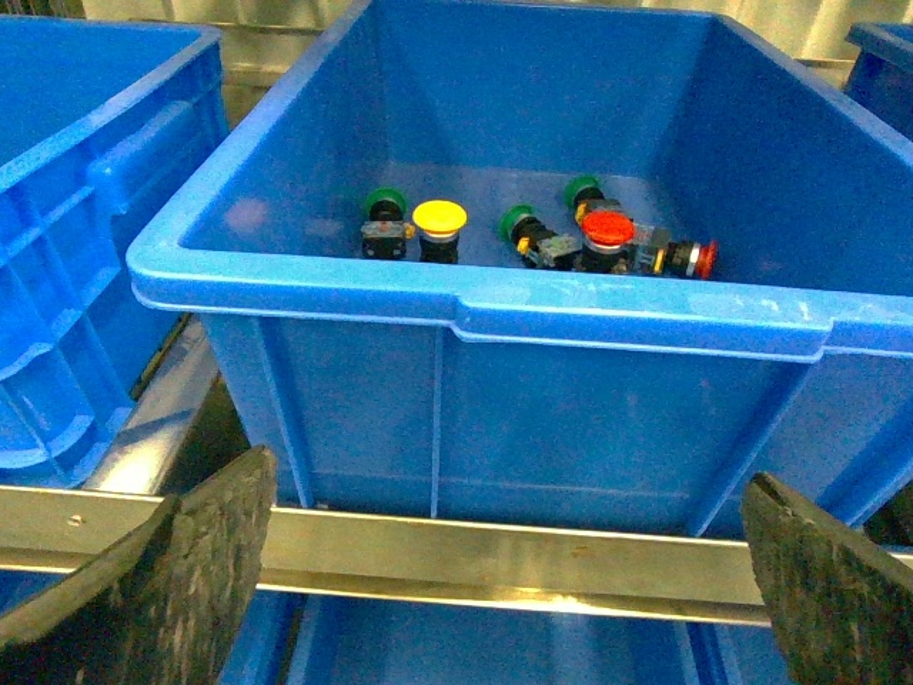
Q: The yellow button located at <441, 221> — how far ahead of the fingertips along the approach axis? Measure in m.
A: about 0.342 m
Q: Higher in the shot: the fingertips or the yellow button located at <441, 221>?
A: the yellow button located at <441, 221>
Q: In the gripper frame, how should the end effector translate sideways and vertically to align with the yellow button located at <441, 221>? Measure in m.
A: left by 0.018 m, down by 0.063 m
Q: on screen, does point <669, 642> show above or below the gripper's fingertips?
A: below
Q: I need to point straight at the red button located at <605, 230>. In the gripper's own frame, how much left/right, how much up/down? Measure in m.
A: right by 0.105 m, down by 0.068 m
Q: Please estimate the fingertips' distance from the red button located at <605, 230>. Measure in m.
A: about 0.361 m
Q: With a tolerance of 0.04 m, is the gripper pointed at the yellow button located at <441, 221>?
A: no
